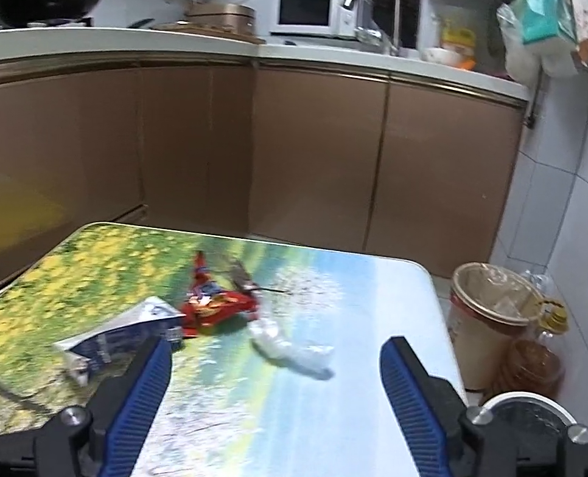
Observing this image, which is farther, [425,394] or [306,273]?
[306,273]

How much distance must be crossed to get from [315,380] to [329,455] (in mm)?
86

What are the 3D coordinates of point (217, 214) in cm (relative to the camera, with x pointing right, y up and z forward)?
(-24.3, 7.7, 116.8)

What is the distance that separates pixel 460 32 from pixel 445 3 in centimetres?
16.7

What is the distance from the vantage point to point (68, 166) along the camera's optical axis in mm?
552

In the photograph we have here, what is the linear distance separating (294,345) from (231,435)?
111mm

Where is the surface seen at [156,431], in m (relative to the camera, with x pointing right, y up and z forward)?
(-0.114, -0.162, 0.269)

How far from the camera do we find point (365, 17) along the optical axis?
1510mm

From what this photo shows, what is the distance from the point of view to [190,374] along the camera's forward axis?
1.095 feet

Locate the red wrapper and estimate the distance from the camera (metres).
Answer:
(215, 304), 0.385 metres

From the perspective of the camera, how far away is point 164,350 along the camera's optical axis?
0.106 meters

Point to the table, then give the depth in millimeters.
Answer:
(343, 440), 281 millimeters

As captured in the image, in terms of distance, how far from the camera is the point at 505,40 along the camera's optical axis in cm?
75.9

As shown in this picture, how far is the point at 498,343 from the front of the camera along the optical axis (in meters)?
0.787

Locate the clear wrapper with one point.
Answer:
(291, 349)

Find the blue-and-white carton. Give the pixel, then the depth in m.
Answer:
[117,334], 0.312 m

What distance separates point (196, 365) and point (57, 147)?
439 mm

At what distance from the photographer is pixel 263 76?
118.8 centimetres

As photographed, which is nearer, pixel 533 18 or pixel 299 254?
pixel 299 254

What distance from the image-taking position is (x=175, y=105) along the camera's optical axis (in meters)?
0.816

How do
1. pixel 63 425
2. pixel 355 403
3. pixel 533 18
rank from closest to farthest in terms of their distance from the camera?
pixel 63 425 → pixel 355 403 → pixel 533 18
